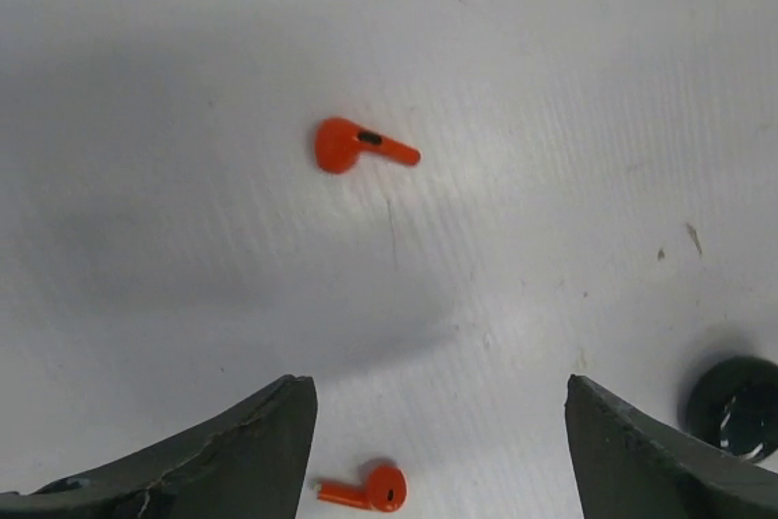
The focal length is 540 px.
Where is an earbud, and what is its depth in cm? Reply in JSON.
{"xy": [341, 138], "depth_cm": 15.9}
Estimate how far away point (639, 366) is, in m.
0.22
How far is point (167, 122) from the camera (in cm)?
15.0
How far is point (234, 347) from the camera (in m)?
0.17
